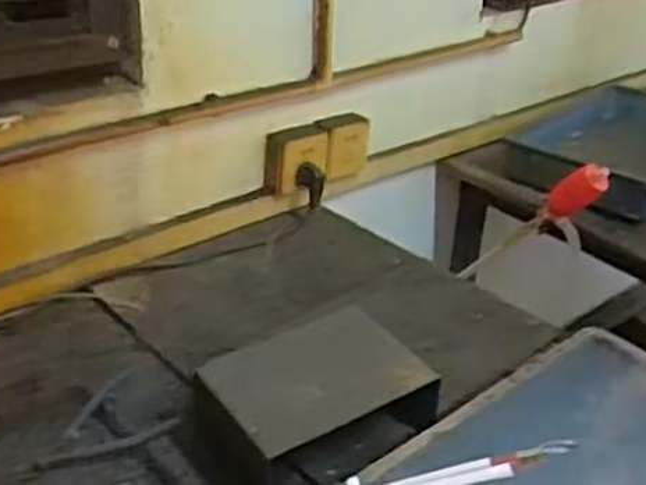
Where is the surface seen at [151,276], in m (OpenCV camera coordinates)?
(-0.240, 0.048, 1.191)

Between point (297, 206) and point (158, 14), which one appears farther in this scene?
point (297, 206)

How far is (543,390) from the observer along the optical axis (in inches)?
39.18

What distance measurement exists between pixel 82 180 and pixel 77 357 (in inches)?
9.60

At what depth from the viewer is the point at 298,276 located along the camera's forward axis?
1219mm

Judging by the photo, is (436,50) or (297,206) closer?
(297,206)

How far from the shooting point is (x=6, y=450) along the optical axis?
0.841m

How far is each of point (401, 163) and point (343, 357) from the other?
0.775m

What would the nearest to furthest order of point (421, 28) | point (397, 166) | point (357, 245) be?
point (357, 245) < point (421, 28) < point (397, 166)

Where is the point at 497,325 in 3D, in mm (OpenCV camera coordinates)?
(232, 110, 1121)

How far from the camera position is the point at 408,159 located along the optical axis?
1.591 meters

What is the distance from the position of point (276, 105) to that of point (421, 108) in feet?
1.122

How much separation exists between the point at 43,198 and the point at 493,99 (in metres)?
0.887

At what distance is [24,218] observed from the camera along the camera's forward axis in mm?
1057

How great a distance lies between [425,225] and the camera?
66.72 inches

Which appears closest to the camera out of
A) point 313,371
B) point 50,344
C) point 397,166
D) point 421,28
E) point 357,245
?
point 313,371

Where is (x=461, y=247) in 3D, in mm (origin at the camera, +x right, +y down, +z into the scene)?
(282, 10, 1722)

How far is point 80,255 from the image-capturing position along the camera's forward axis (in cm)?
112.8

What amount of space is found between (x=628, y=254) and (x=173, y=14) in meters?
0.842

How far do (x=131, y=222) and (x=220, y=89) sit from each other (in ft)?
0.734

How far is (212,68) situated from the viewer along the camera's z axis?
1180 mm

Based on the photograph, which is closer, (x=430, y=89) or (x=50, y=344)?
(x=50, y=344)

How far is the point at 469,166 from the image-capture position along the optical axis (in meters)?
1.586
